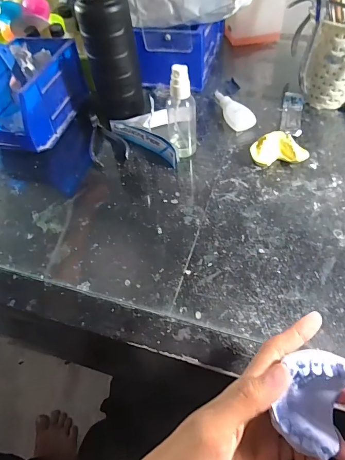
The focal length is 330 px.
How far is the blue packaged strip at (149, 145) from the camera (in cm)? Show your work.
Edges: (110, 122), (178, 161)
Actual size across the view ≈ 10.2 cm
Apparent size = √((178 - 110)² + (161 - 122)²) = 78 px
Depth = focal length × actual size / apparent size = 330 × 10.2 / 78 = 43.2 cm
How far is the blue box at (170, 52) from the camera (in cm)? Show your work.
Edges: (133, 31), (223, 31)
Actual size across the view ≈ 14.7 cm
Apparent size = 223 - 133 = 90 px
Depth = focal length × actual size / apparent size = 330 × 14.7 / 90 = 53.9 cm
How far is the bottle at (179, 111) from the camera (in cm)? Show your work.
Edges: (181, 64), (181, 158)
Actual size across the view ≈ 11.2 cm
Apparent size = 158 - 64 = 94 px
Depth = focal length × actual size / apparent size = 330 × 11.2 / 94 = 39.3 cm
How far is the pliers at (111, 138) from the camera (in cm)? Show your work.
Edges: (96, 115), (96, 165)
Actual size across the view ≈ 6.9 cm
Apparent size = 165 - 115 = 50 px
Depth = focal length × actual size / apparent size = 330 × 6.9 / 50 = 45.5 cm
